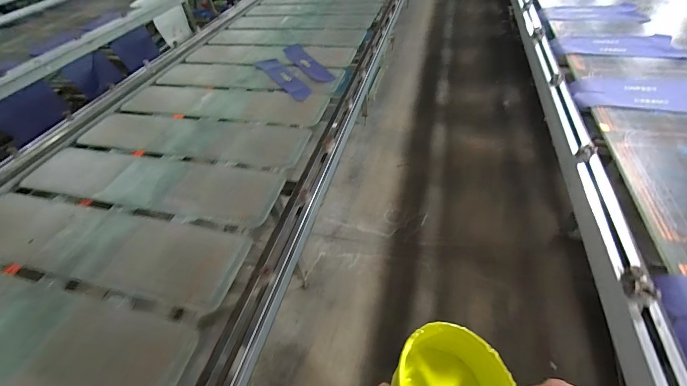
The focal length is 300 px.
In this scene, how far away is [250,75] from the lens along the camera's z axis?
123.6 centimetres

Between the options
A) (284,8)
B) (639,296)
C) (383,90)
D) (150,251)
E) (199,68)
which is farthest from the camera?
(383,90)

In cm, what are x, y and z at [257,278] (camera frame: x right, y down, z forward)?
(-17.7, 17.7, 61.2)

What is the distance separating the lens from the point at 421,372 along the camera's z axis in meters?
0.314

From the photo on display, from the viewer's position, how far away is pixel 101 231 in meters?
0.768

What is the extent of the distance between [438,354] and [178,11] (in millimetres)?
2517

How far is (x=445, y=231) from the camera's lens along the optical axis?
143.3 cm

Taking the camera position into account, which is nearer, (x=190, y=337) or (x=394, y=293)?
(x=190, y=337)

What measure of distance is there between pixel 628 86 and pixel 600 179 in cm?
51.6

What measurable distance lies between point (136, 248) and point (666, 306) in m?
1.119

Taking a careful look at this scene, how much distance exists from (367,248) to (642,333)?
103.3 centimetres

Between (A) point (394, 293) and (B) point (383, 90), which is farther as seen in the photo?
(B) point (383, 90)

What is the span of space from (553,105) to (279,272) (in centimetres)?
93.8

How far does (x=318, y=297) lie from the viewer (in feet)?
4.300

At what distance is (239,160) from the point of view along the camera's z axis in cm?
93.4

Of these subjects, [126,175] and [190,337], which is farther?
[126,175]

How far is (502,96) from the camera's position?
2.082 meters

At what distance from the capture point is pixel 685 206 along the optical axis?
649mm

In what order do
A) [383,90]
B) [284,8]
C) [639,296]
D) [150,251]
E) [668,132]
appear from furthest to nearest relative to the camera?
[383,90] > [284,8] > [668,132] > [150,251] > [639,296]

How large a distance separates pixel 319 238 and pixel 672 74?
1473mm

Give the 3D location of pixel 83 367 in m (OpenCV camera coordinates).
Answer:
(-0.532, 0.356, 0.608)

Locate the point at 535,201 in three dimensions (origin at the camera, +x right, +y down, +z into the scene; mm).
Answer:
(943, 41, 1455)

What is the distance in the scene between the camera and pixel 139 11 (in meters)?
1.787
